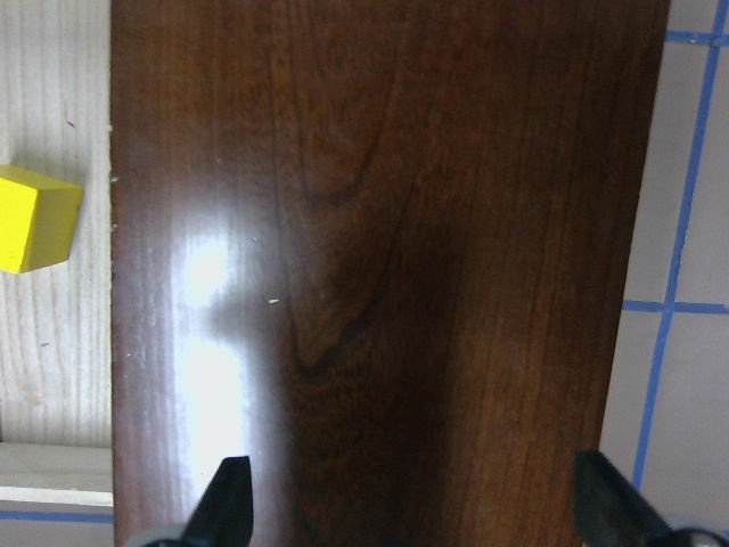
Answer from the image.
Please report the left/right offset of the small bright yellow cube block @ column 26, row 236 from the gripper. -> Looks like 20.5 centimeters left.
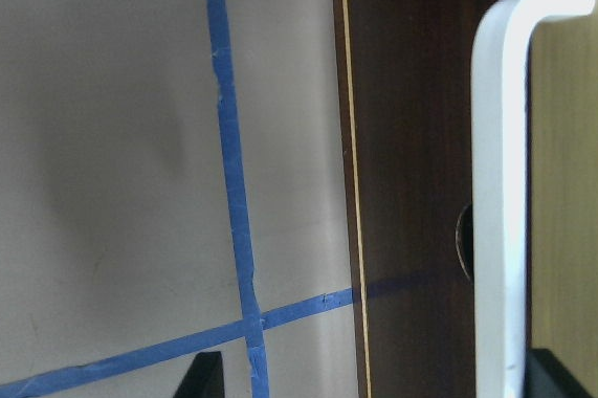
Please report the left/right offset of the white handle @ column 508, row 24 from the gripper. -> Looks like 3.2 centimeters right.
